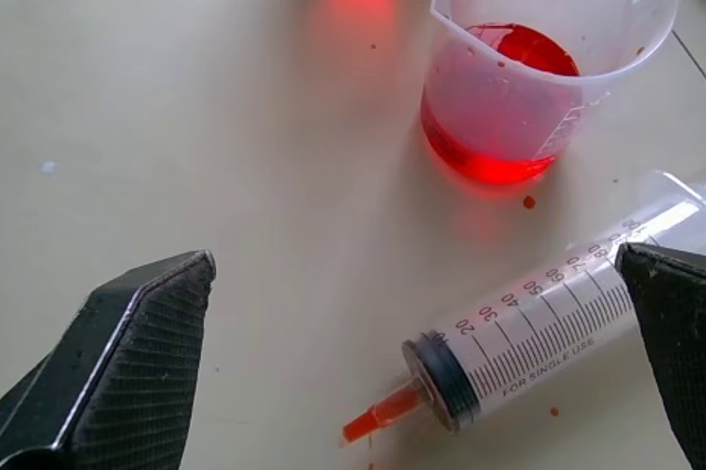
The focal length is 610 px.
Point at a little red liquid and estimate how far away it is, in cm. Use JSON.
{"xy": [508, 116], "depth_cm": 21.9}
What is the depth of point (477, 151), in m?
0.25
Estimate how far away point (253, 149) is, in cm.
26.7
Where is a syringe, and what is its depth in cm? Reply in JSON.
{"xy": [530, 329], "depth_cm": 21.1}
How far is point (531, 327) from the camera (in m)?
0.21
